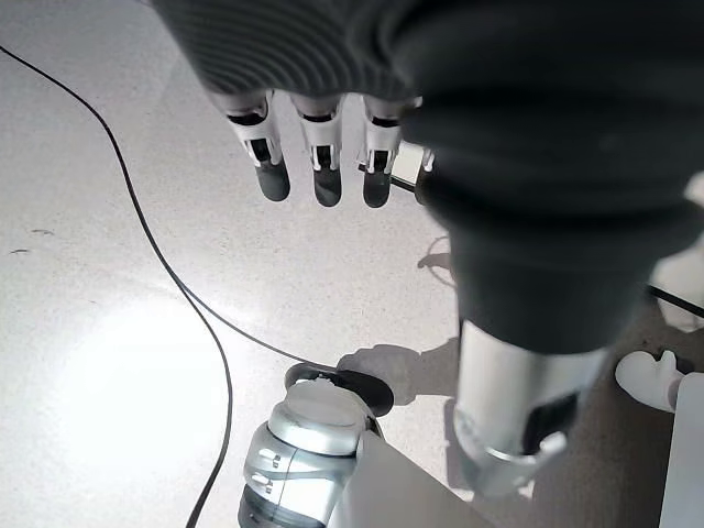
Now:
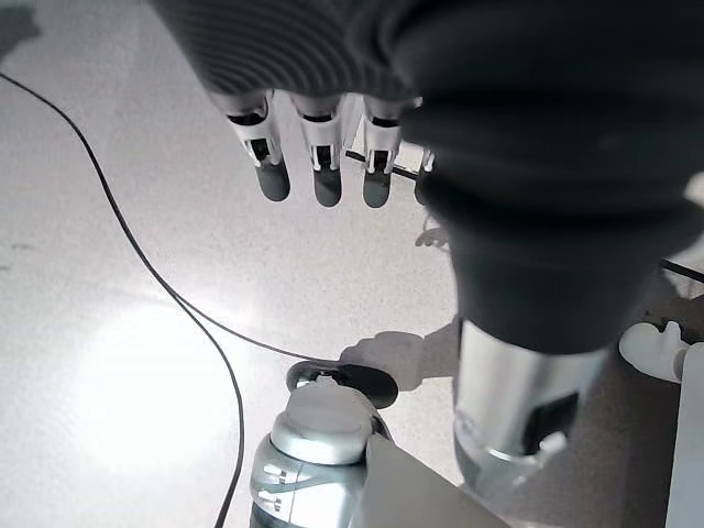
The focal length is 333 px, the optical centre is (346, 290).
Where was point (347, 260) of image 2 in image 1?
[352, 268]
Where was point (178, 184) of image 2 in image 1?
[198, 184]
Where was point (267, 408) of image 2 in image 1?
[264, 406]
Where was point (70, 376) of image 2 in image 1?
[75, 360]
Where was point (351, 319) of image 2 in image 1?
[352, 325]
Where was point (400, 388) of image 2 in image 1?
[396, 399]
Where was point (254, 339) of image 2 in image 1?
[257, 338]
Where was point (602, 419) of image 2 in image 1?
[595, 446]
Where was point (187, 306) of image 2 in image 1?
[195, 300]
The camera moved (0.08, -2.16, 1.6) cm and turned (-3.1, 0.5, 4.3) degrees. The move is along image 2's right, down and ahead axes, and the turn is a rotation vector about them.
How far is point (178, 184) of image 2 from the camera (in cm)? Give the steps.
Match in image 1: (198, 184)
Lens distortion: small
Without the rotation = (198, 184) rotated by (3.1, -0.5, -4.3) degrees = (183, 175)
Parallax in y = 175 - 184 = -9 px, too small to triangulate
Depth ≈ 62.2 cm
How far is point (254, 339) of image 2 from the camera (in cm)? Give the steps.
Match in image 1: (257, 338)
Lens distortion: small
Without the rotation = (257, 338) rotated by (3.1, -0.5, -4.3) degrees = (258, 326)
Parallax in y = 326 - 339 = -13 px
Pixels from centre = 326 - 290 = 36 px
Depth = (focal length × move down - pixels from centre × move ahead) / parallax = (333 × (-2.16) - 36 × 1.6) / (-13) = (-719.28 - 57.6) / (-13) = -776.88 / (-13) = 59.8 cm
